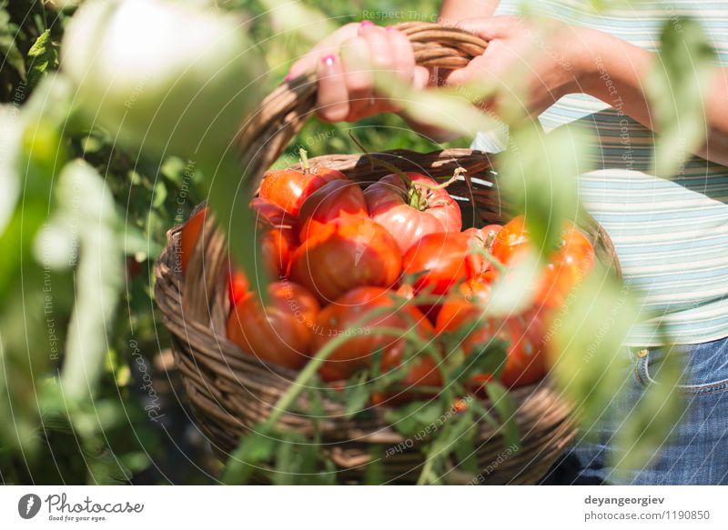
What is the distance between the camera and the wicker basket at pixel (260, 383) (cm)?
It's roughly 72.6 cm from the lens.
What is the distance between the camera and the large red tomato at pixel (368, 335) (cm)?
It's roughly 76.0 cm from the lens.
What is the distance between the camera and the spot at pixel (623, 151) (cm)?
It's roughly 93.8 cm from the lens.
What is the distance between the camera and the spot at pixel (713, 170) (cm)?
It's roughly 92.2 cm from the lens.
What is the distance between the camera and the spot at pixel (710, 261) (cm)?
It's roughly 93.5 cm from the lens.
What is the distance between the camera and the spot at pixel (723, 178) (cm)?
It's roughly 92.2 cm from the lens.
